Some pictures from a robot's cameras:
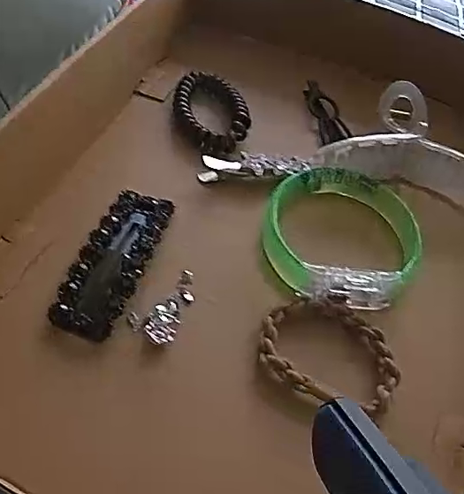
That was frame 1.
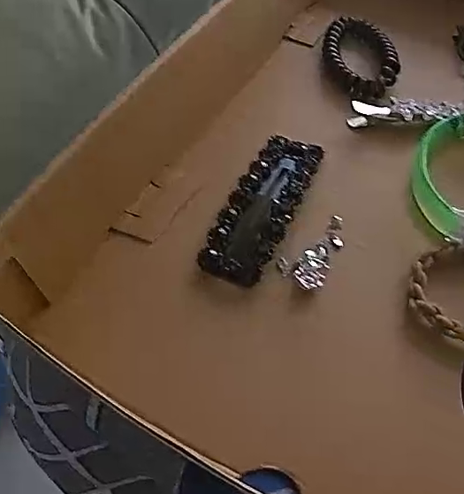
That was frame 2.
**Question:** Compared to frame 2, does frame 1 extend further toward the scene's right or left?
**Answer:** Right

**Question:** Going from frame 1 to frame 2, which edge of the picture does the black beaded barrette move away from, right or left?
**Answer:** Left

